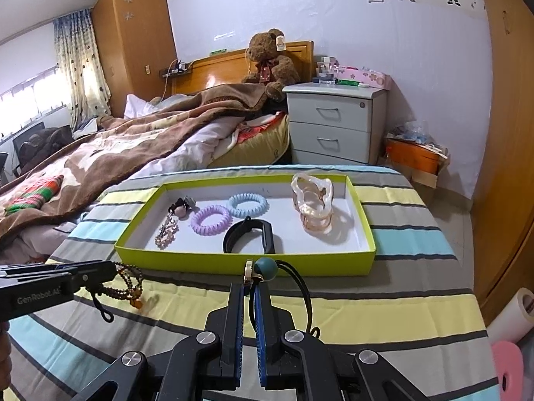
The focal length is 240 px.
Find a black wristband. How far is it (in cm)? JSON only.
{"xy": [242, 227], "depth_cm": 27.4}
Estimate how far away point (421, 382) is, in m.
0.12
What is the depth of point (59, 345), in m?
0.18
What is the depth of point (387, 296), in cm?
19.0
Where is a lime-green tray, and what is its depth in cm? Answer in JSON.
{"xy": [350, 262], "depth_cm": 20.4}
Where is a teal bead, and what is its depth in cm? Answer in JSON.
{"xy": [266, 266], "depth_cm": 13.0}
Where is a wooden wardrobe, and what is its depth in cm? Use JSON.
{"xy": [134, 37], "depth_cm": 148.2}
